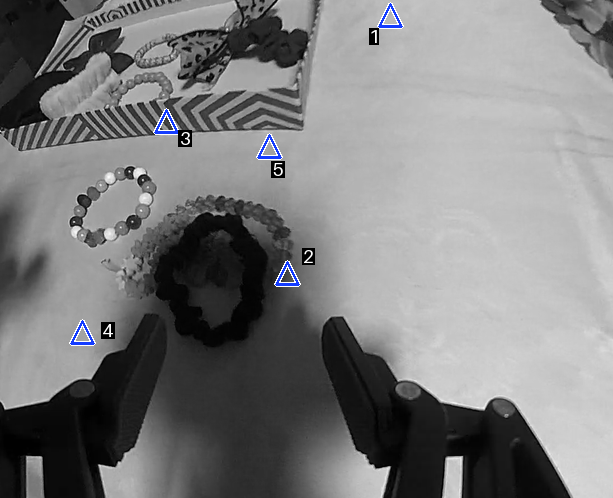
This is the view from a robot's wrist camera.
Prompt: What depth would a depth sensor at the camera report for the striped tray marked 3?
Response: 22 centimetres.

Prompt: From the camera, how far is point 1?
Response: 27 centimetres.

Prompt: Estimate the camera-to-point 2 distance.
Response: 18 centimetres.

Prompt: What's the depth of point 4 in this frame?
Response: 18 centimetres.

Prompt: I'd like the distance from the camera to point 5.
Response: 22 centimetres.

